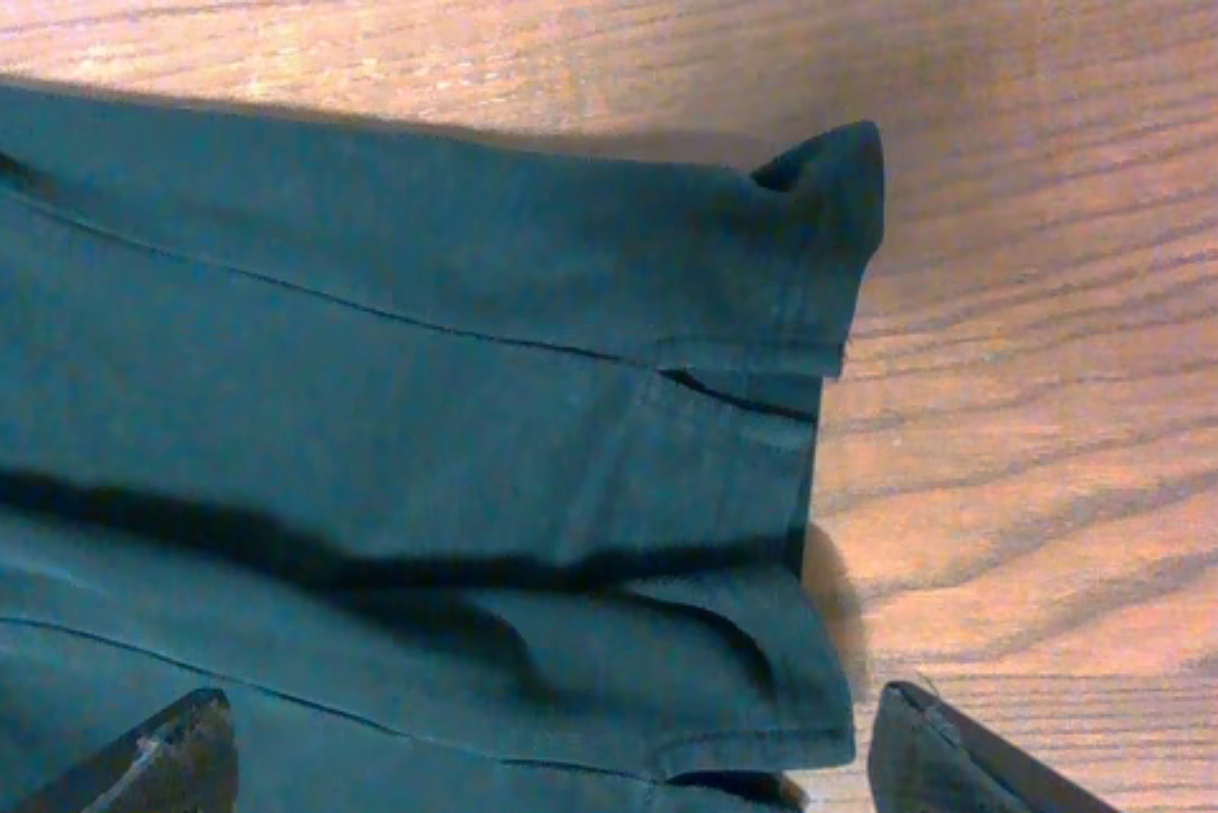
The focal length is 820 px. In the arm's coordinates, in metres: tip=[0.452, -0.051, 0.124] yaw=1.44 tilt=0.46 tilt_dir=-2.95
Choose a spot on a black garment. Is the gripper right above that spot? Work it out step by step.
Black garment: at (411, 368)
Spot straight below the gripper: (624, 588)
Error right in the image: about -0.062 m
Error up in the image: about 0.060 m
Image right, in the arm's axes = (cos(yaw), sin(yaw)) = (cos(1.44), sin(1.44)) = (0.130, 0.991)
Image up, in the arm's axes = (-sin(yaw), cos(yaw)) = (-0.991, 0.130)
Move = error right * image right + error up * image up = -0.062 * (0.130, 0.991) + 0.060 * (-0.991, 0.130) = (-0.068, -0.054) m
Goal = tip + move = (0.452, -0.051) + (-0.068, -0.054) = (0.384, -0.105) m
Distance to move = sqrt((-0.068)^2 + (-0.054)^2) = 0.087 m
Lined up (within 0.02 m)? 0.087 >= 0.02, so no
